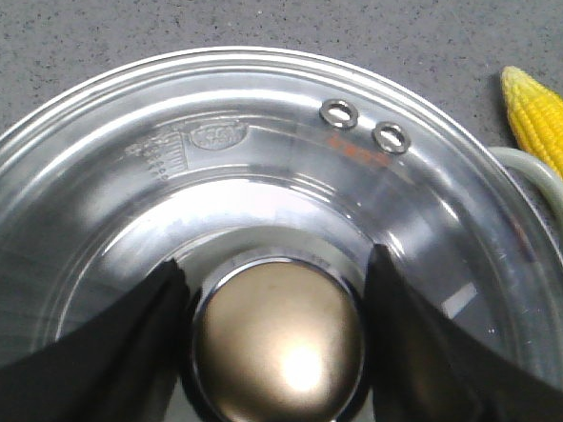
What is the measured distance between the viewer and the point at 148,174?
212mm

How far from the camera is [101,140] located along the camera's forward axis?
19.0 centimetres

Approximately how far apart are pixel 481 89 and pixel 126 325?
1.196 feet

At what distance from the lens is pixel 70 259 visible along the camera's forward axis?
20.6cm

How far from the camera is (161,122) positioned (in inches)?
7.77

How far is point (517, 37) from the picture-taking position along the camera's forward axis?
39.4 centimetres

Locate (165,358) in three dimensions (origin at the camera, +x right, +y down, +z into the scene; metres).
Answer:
(-0.025, 0.031, 0.101)

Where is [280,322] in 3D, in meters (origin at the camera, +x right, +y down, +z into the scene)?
(0.000, 0.025, 0.106)

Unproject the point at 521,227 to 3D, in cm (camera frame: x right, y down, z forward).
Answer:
(9.7, 0.6, 18.9)

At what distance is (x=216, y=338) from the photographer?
0.342 feet

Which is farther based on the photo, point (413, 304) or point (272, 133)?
point (272, 133)

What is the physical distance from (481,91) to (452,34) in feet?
0.18

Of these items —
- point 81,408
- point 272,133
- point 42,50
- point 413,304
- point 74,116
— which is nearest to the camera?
point 81,408

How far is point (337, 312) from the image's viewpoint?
0.11m

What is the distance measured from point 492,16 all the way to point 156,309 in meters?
0.41

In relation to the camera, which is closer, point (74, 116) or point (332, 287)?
point (332, 287)

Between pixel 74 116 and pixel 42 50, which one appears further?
pixel 42 50

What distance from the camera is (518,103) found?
0.34 meters

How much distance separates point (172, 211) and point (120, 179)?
0.03 meters

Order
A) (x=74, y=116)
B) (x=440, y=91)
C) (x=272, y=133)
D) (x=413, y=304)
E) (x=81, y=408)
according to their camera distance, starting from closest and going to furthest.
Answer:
(x=81, y=408) < (x=413, y=304) < (x=74, y=116) < (x=272, y=133) < (x=440, y=91)

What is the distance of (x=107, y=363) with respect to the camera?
74 millimetres

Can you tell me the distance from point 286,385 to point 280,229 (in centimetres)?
7.7

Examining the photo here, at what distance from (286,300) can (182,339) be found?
0.083ft
